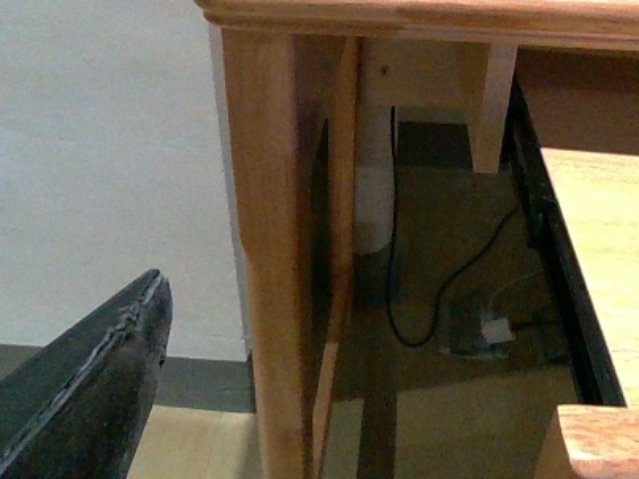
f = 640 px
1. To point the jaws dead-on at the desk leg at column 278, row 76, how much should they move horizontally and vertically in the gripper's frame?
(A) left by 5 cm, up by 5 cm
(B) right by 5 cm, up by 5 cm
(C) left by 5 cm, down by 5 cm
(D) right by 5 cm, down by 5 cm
(C)
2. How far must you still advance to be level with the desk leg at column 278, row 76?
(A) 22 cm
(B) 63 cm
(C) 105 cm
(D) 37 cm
(A)
